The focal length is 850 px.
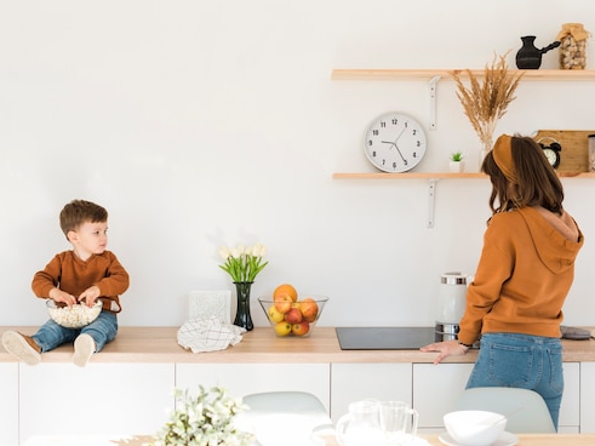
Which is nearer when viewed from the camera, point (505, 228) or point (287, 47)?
point (505, 228)

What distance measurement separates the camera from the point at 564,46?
342 cm

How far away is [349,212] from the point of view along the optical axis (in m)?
3.51

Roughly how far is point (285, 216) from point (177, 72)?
732 millimetres

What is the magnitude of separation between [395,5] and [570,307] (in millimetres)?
1442

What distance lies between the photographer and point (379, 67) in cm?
350

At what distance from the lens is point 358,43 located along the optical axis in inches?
138

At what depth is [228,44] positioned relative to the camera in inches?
138

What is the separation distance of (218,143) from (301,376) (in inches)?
42.1

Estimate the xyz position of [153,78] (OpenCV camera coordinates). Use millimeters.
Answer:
(-585, -588, 3496)

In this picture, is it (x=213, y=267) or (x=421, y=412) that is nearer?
(x=421, y=412)

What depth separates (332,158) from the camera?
350 centimetres

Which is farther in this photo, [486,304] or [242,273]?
[242,273]

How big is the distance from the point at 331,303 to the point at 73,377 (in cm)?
109

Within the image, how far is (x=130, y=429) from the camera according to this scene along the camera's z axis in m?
2.92

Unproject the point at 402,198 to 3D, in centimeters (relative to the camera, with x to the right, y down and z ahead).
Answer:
(43, -10, 351)

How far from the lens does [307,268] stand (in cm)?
352

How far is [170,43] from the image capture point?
3.49 m

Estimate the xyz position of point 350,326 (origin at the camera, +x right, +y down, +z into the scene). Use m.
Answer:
(0.22, 0.43, 3.50)

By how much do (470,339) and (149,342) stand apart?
1.15 metres

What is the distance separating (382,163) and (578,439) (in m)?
1.76
